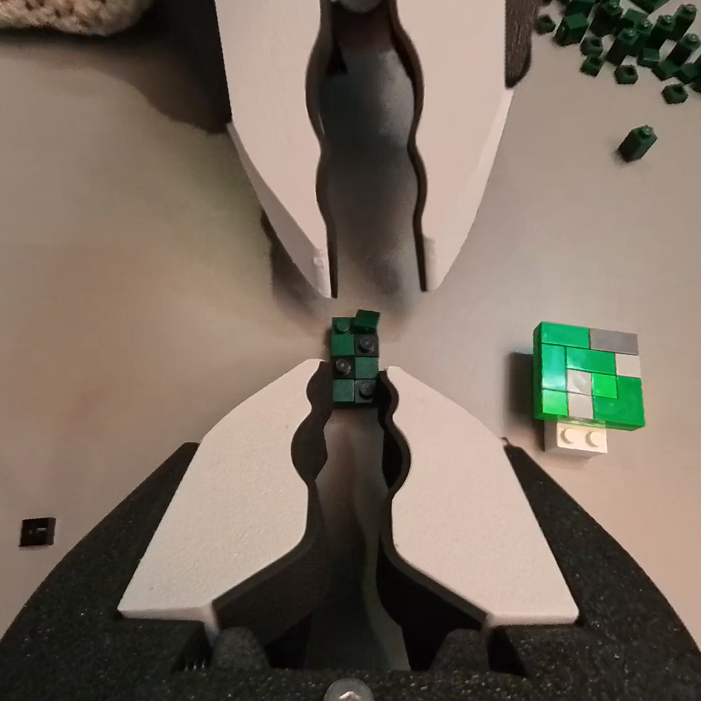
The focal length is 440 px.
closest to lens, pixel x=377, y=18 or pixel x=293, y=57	pixel x=293, y=57
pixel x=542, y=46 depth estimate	9 inches
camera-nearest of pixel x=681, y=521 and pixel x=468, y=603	pixel x=468, y=603
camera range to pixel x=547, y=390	5 inches
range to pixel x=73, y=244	7 inches
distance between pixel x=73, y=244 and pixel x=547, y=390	7 inches
